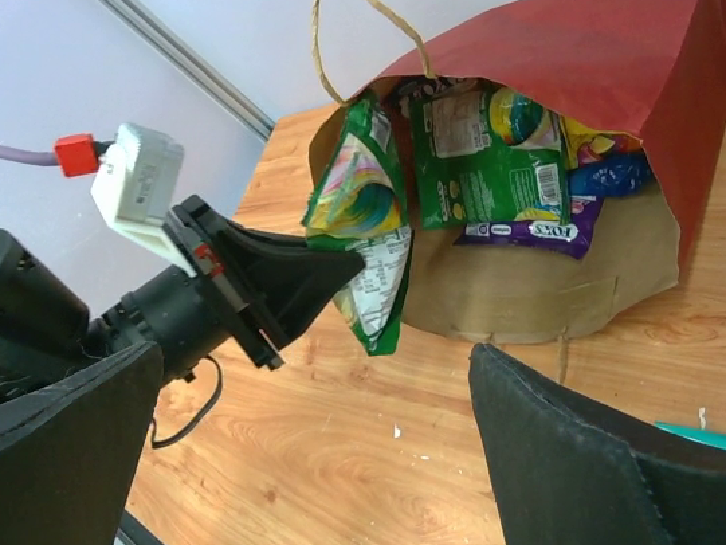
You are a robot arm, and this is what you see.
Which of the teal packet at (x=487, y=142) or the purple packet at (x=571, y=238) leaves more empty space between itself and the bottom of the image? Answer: The teal packet
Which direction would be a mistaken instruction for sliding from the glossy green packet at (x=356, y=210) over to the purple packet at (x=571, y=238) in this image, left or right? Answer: Left
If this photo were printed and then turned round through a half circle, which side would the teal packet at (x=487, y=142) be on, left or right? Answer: Left
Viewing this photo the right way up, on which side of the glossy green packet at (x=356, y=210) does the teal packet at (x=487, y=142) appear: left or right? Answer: Right
